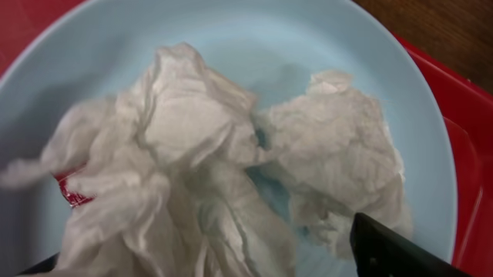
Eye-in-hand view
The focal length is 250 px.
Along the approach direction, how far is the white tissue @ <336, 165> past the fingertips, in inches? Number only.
0.4

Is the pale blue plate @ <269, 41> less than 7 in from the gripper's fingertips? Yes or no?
Yes.

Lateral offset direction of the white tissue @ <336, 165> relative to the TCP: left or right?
right

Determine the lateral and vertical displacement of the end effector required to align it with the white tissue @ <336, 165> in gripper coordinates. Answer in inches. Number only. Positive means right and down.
[1.4, -0.8]

